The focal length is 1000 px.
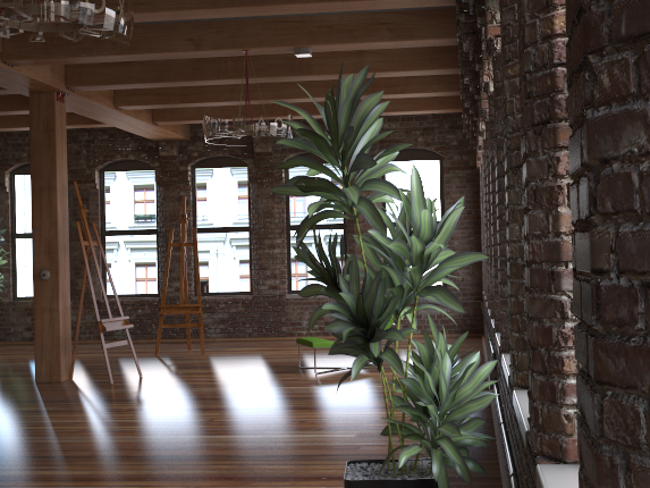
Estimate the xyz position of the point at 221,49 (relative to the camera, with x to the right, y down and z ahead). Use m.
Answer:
(-0.92, -1.74, 9.00)

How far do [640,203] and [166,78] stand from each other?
31.7 feet

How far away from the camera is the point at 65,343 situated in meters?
10.9

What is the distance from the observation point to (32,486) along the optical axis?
579 cm

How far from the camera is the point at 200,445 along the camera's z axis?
688cm

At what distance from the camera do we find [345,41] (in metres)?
8.84

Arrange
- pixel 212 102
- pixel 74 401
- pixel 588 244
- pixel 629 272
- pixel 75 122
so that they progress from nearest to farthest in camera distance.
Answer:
pixel 629 272
pixel 588 244
pixel 74 401
pixel 212 102
pixel 75 122

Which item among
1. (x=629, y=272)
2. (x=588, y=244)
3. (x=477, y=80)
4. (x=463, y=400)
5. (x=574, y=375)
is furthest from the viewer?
(x=477, y=80)

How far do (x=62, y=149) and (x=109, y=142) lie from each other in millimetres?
4794

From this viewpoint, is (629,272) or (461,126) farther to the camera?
(461,126)

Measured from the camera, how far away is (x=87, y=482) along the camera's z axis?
583 cm

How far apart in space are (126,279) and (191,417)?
802 centimetres

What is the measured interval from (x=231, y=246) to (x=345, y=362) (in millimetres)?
4333

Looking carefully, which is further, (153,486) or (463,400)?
(153,486)

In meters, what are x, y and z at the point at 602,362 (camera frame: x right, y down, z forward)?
(0.39, 0.16, 1.38)

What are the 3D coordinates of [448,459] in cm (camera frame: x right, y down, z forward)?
(53, 91, 426)

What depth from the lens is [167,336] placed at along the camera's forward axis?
613 inches

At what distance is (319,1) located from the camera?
24.2 feet

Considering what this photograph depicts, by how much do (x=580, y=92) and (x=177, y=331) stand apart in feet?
47.2

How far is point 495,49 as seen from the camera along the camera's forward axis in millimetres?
6160

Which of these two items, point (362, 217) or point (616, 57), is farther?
point (362, 217)

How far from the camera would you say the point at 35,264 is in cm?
1077

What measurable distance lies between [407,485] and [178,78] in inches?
280
